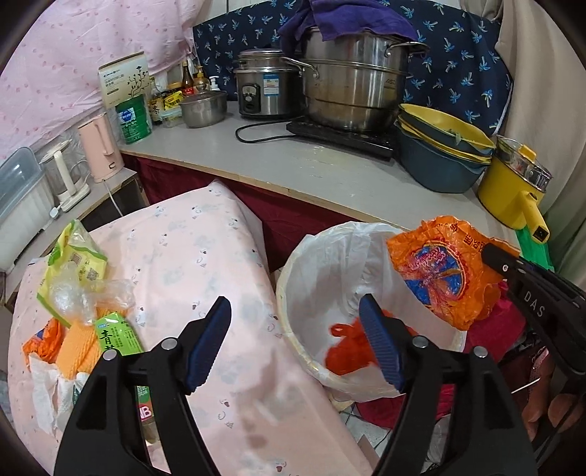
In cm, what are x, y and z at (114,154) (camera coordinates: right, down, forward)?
(-65.1, -30.2, 58.4)

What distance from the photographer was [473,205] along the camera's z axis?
37.3cm

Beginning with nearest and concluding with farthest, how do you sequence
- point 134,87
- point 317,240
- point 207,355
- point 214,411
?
point 207,355 < point 214,411 < point 317,240 < point 134,87

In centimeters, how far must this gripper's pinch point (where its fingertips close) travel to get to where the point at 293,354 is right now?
12.0

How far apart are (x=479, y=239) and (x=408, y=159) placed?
0.319 metres

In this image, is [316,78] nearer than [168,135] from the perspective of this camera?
Yes

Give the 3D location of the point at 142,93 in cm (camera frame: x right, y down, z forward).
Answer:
(-59.4, -56.8, 59.9)

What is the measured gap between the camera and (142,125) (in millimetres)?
656

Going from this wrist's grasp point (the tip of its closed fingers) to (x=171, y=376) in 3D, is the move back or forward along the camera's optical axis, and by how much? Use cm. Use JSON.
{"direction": "back", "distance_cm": 7.5}

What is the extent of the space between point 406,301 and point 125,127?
1045 mm

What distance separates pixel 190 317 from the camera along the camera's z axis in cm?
24.5

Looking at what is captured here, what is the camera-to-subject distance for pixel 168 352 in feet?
0.214

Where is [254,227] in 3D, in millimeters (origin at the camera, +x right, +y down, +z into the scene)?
(-82, -20, 464)

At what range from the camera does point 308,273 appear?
337mm

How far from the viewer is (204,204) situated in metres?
0.399

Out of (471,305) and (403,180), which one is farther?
(403,180)

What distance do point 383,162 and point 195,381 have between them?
52.9cm

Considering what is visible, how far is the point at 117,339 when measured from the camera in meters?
0.189

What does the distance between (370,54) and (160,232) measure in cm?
54.3

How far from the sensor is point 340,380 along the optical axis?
0.182 metres

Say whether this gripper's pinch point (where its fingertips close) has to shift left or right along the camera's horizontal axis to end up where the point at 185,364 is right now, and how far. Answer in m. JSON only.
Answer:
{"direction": "left", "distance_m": 0.038}

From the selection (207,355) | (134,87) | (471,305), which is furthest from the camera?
(134,87)

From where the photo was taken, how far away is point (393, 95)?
1.369 ft

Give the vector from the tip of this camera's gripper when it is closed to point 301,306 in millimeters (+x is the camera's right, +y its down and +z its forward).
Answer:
(13, 76, 218)

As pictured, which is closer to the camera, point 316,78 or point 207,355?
point 207,355

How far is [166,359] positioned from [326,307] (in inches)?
15.56

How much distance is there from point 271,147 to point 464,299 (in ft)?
1.651
